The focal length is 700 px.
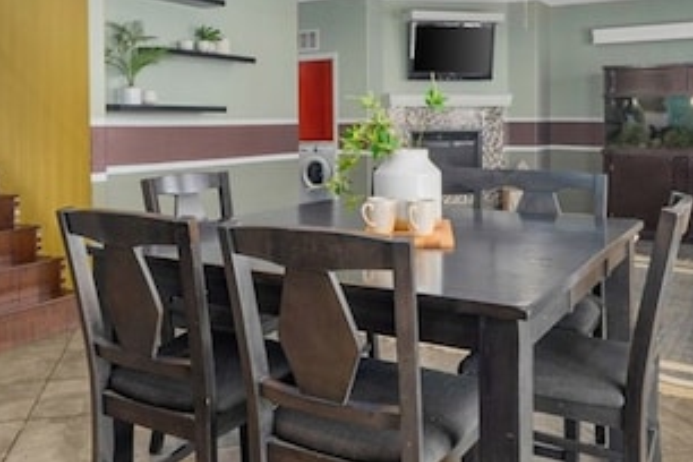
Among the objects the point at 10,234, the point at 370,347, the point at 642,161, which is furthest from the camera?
the point at 642,161

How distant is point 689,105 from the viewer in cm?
687

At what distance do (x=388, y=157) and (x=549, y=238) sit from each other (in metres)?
0.56

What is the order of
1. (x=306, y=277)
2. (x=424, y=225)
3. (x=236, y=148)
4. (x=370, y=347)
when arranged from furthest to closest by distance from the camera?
(x=236, y=148)
(x=370, y=347)
(x=424, y=225)
(x=306, y=277)

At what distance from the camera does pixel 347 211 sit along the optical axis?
2.76 meters

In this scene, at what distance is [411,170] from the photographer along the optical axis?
2197mm

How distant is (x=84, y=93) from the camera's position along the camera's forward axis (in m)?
4.33

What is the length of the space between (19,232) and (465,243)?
3.34m

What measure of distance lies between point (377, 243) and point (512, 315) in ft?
1.05

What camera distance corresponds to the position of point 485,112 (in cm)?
760

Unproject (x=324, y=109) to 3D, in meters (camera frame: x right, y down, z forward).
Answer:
(-0.23, -1.37, 7.78)

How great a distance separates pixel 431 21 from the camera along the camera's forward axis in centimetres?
725

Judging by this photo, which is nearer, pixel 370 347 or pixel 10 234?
pixel 370 347

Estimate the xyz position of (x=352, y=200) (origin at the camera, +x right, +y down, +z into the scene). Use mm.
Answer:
(28, -137, 2976)

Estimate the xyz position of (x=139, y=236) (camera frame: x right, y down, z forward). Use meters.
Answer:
(-0.47, 0.01, 1.63)

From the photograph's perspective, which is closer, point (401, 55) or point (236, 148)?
point (236, 148)

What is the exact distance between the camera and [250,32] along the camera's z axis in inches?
233

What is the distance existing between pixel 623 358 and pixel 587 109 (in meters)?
6.31

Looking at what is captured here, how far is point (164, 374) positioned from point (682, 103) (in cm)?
662

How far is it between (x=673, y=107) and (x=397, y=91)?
284cm

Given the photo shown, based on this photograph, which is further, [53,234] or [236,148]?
[236,148]

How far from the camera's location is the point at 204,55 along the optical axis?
5.30m

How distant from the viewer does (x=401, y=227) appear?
2.20 m
